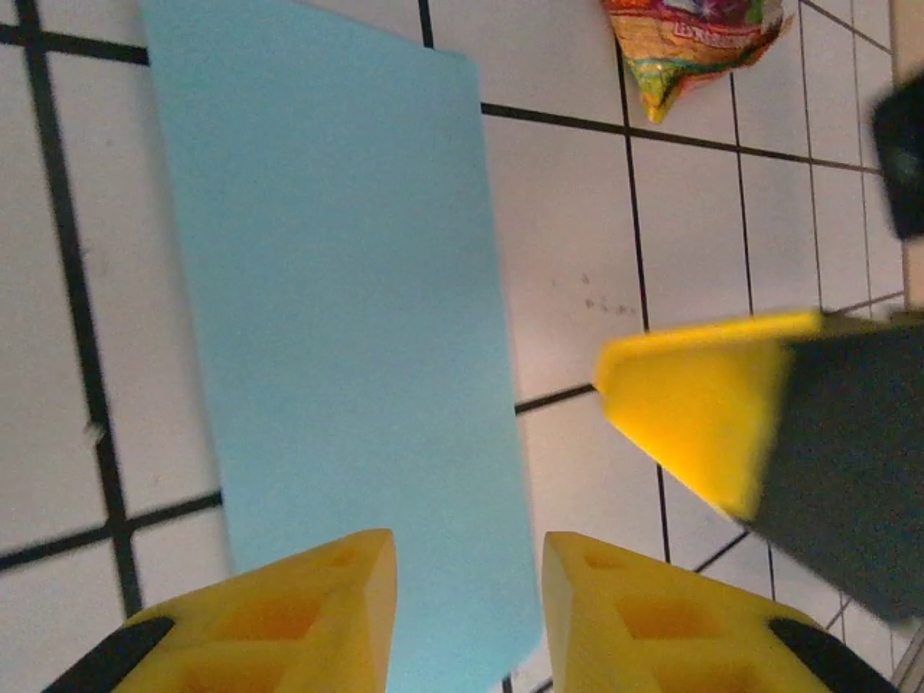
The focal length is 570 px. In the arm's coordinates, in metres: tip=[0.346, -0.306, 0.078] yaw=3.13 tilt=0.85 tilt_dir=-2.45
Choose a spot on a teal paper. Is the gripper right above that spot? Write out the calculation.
Teal paper: pixel (325, 143)
Going straight down, the gripper lands at: (294, 495)
Gap right in the picture ~ 0.007 m
Gap up in the picture ~ 0.092 m
Picture right, in the arm's axes = (cos(yaw), sin(yaw)) = (cos(3.13), sin(3.13)) = (-1.000, 0.012)
Picture up, in the arm's axes = (-sin(yaw), cos(yaw)) = (-0.012, -1.000)
Move = gap right * picture right + gap up * picture up = 0.007 * (-1.000, 0.012) + 0.092 * (-0.012, -1.000) = (-0.008, -0.092) m
Target = tip + move = (0.346, -0.306) + (-0.008, -0.092) = (0.338, -0.398) m
Distance to move = sqrt((-0.008)**2 + (-0.092)**2) = 0.092 m
Lined up (within 0.02 m)? 0.092 >= 0.02, so no
